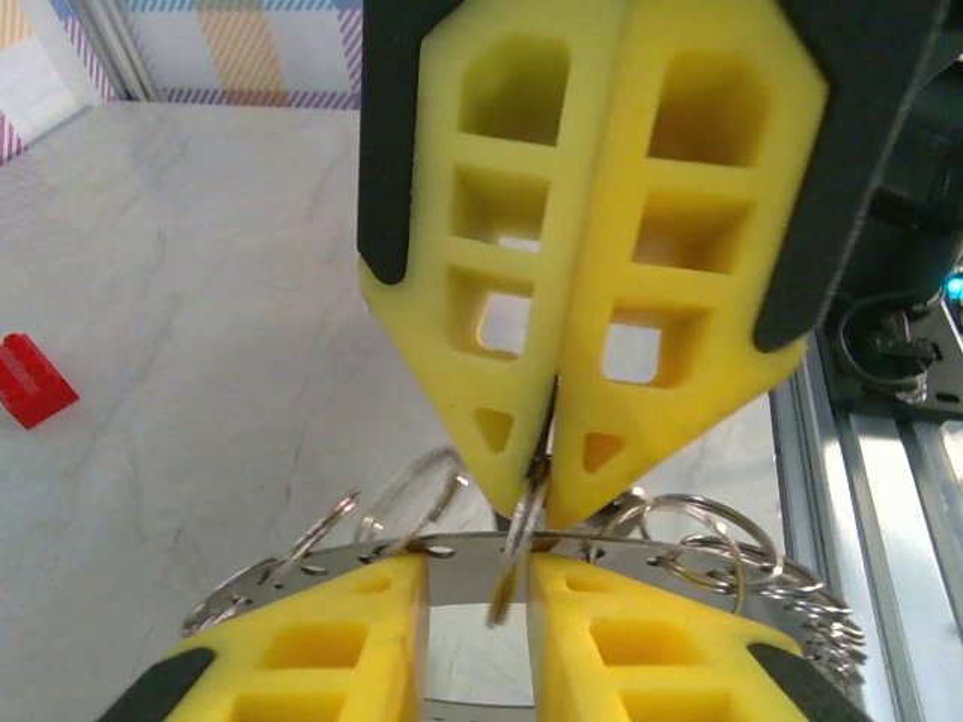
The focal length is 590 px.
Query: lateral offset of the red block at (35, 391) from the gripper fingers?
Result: Left: 0.255 m.
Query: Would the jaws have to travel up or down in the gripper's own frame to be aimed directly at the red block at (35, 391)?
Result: Down.
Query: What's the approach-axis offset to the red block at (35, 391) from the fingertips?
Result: 0.230 m.
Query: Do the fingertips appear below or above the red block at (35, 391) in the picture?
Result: Below.
